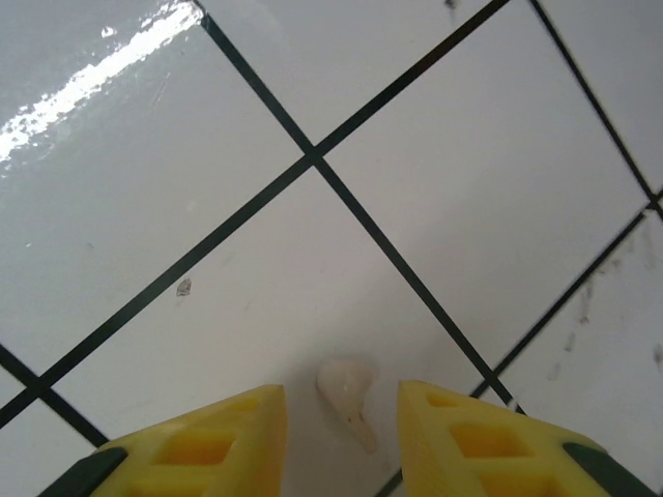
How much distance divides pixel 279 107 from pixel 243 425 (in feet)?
0.29

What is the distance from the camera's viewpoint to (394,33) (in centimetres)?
13.1

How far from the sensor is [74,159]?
10.9 cm

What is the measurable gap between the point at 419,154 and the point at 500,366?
8.1 cm

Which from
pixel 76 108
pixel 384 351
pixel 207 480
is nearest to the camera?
pixel 207 480

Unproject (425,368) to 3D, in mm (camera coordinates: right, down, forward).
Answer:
(32, 39, 139)

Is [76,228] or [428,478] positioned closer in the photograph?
[428,478]

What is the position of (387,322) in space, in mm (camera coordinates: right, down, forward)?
(19, 23, 135)

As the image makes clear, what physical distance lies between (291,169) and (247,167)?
0.044 ft

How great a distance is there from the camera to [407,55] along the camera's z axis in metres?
0.13

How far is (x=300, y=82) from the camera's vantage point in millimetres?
124

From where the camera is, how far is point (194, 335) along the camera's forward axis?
0.12 m

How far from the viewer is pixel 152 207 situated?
114 millimetres

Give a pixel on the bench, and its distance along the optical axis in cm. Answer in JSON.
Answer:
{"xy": [156, 207], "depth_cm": 11.5}

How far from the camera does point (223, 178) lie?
0.391ft

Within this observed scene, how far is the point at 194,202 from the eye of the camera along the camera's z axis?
0.385 feet

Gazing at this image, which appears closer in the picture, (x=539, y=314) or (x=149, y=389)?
(x=149, y=389)

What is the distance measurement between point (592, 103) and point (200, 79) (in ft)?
0.47

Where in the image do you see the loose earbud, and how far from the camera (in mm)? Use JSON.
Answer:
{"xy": [344, 391], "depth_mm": 130}
